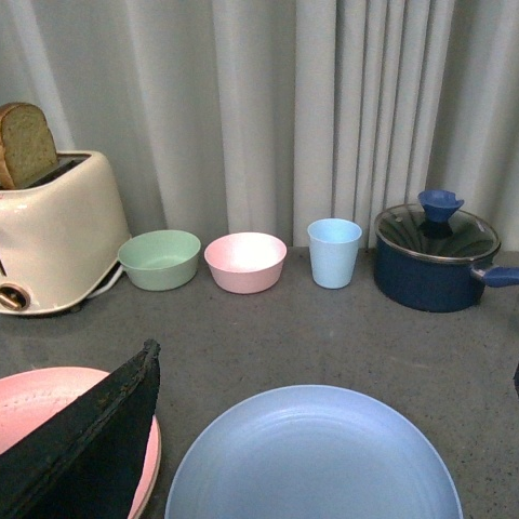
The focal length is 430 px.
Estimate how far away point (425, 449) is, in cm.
36.8
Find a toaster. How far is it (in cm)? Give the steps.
Pixel: (41, 242)
Edges: (27, 185), (70, 308)
Size in the image = sqrt((70 - 27)^2 + (308 - 185)^2) = 130 px
True size ≈ 15.7 cm
Depth = focal length * true size / size in the image = 430 * 15.7 / 130 = 51.9 cm
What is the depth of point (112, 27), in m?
0.580
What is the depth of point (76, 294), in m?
0.550
